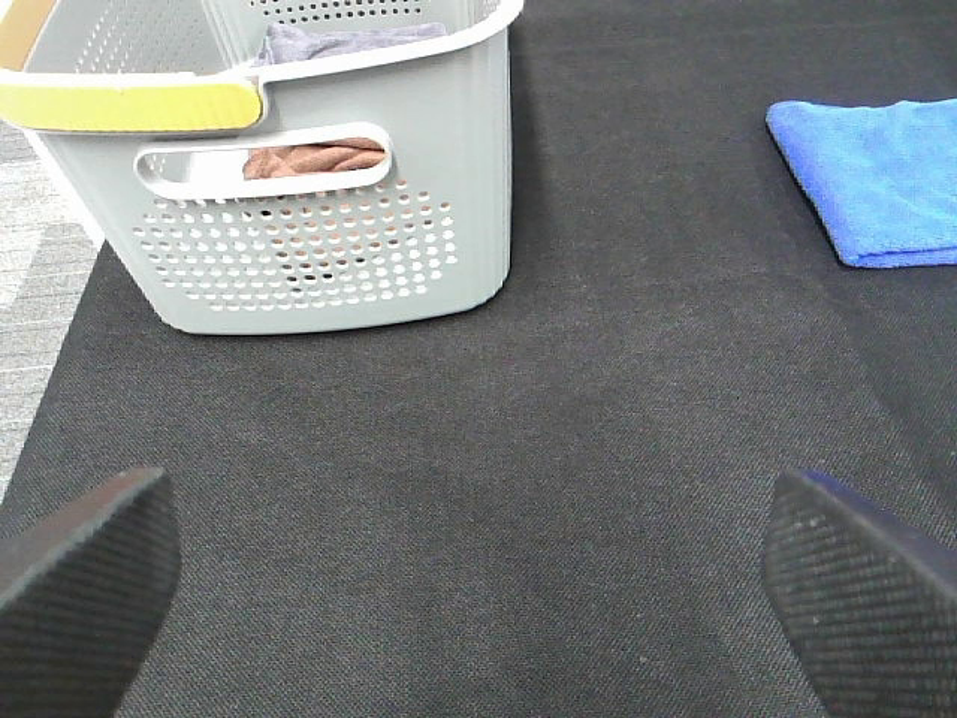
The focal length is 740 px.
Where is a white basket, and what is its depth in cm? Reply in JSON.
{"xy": [399, 240], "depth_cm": 37.7}
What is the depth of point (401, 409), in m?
0.398
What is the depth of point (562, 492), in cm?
35.9
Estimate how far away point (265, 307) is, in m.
0.410
